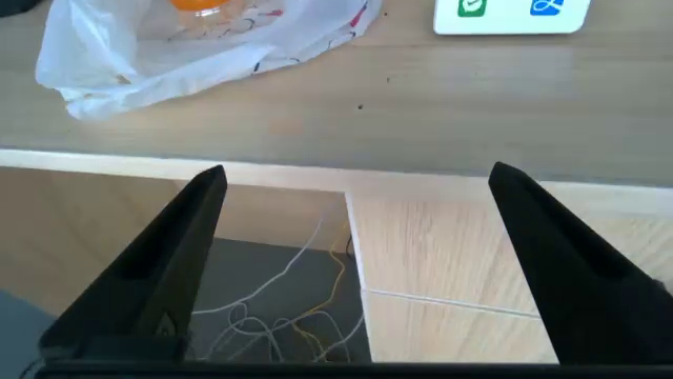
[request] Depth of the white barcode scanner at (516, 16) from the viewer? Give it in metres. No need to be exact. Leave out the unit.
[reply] 0.23
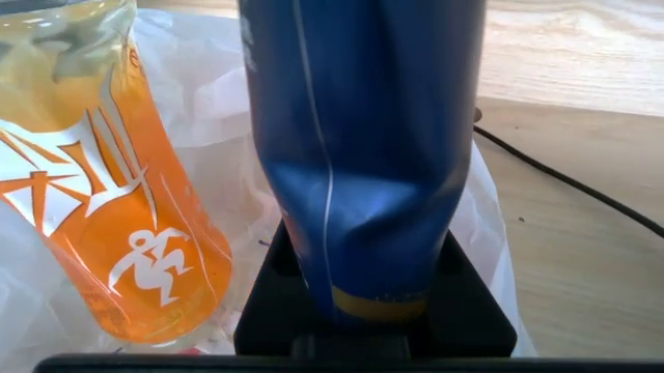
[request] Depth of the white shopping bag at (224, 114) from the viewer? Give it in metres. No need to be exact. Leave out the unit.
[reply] 0.21
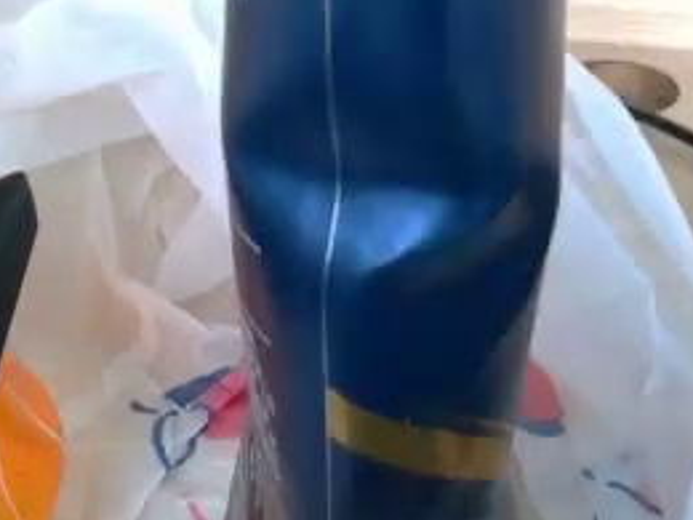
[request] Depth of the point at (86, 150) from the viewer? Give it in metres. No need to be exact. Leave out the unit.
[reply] 0.23
